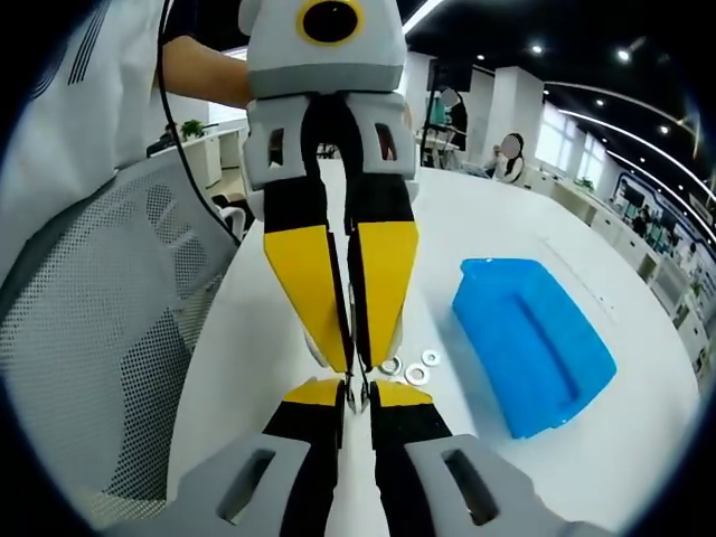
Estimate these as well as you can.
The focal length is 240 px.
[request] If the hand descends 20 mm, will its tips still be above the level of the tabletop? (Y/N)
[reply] Y
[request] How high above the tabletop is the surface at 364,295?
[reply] 111 mm
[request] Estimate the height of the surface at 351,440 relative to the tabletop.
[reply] 0 mm
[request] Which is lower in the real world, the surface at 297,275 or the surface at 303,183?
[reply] the surface at 297,275
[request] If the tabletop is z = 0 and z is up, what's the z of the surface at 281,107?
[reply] 166 mm
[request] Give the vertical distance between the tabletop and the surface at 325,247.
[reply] 122 mm
